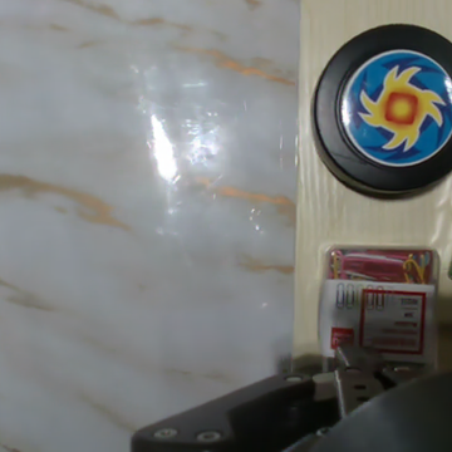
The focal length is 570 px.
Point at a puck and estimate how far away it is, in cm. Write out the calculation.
Position in the image: (396, 108)
Edges: (386, 25), (406, 191)
Span in the image = √((406 - 386)² + (191 - 25)²) = 167 px
Real span ≈ 7.2 cm
Distance = focal length × real span / span in the image = 570 × 7.2 / 167 = 24.6 cm
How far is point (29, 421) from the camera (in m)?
0.412
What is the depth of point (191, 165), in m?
0.408
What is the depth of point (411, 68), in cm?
24.6
